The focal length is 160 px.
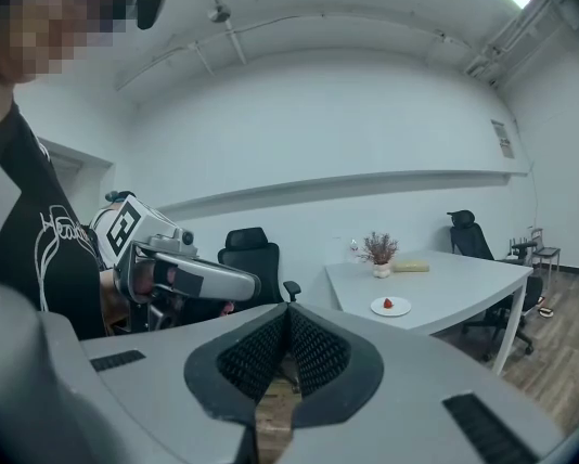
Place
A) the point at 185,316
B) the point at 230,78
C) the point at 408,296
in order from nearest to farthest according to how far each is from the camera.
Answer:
the point at 185,316 → the point at 408,296 → the point at 230,78

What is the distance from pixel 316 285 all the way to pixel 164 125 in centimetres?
241.4

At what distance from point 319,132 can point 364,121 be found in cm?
44.1

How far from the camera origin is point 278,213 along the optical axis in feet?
4.739

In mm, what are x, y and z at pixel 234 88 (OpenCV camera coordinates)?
(-576, -1494, 1323)

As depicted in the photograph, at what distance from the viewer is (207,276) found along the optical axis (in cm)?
14.0

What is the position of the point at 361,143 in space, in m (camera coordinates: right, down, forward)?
(0.615, -0.752, 1.224)

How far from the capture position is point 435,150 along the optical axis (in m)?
1.150

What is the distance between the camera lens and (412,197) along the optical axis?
1.329 meters

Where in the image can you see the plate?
(399, 307)

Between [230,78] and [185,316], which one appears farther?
[230,78]

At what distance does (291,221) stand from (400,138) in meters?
1.271

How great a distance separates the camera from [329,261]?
1413 millimetres

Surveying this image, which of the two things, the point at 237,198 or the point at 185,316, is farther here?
the point at 237,198

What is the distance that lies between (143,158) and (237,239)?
5.214 feet

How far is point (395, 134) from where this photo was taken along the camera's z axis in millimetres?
1191

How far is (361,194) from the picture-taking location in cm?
137.5

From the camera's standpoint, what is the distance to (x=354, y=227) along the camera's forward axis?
1387 mm
